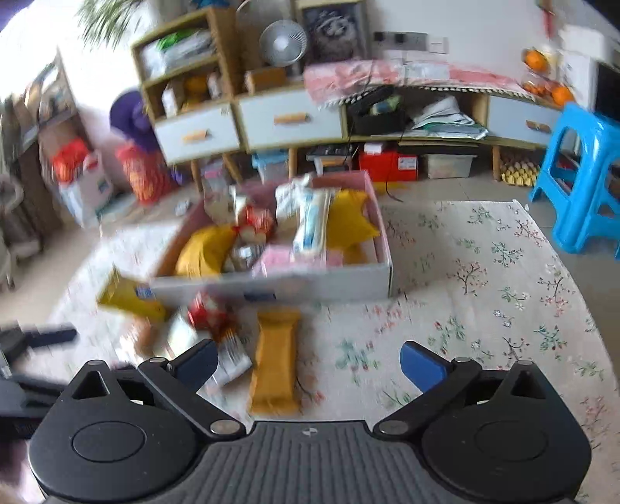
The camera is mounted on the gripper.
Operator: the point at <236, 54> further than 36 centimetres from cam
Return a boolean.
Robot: true
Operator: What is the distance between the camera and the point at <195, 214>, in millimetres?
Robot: 388 millimetres
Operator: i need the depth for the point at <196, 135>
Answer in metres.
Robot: 0.982 metres
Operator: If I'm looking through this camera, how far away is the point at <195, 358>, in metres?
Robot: 0.101 metres
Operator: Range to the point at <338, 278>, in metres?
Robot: 0.258 metres
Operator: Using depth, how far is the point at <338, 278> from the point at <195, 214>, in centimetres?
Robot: 24.9 centimetres
